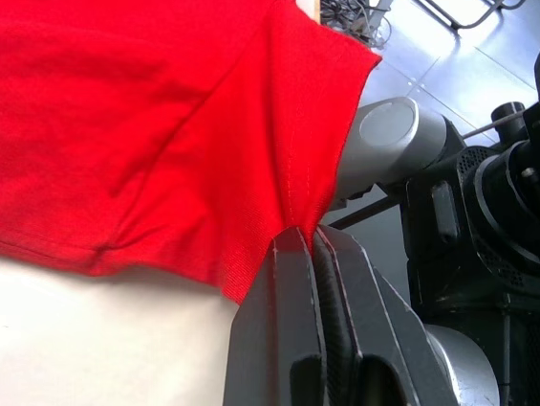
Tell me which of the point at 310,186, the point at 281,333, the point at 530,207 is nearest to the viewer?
the point at 281,333

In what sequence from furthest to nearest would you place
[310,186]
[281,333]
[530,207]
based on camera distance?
[530,207]
[310,186]
[281,333]

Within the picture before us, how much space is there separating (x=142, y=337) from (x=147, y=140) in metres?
0.072

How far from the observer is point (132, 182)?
0.441ft

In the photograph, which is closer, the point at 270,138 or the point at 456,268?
the point at 270,138

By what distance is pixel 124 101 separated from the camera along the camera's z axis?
0.479ft

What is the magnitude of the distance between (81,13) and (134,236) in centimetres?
10.2

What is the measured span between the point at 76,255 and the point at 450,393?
10.9 cm

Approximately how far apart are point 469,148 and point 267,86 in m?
0.263

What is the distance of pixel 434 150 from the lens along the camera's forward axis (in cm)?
36.7

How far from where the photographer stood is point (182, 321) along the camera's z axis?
0.126 meters

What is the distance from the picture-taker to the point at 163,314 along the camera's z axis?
0.126 meters

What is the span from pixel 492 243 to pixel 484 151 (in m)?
0.086

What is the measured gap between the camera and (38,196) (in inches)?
4.83

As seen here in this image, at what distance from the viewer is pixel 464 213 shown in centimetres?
29.3

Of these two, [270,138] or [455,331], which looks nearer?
[270,138]

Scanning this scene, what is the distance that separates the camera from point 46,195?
12.4 centimetres

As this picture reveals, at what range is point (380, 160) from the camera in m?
0.385

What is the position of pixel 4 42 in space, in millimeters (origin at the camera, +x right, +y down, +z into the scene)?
(-98, -59, 135)

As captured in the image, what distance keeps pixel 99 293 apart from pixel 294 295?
8.9 centimetres

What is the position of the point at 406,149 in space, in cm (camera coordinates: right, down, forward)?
(13.3, -5.2, 36.8)

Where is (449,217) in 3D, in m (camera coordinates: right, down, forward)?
(0.146, 0.012, 0.306)
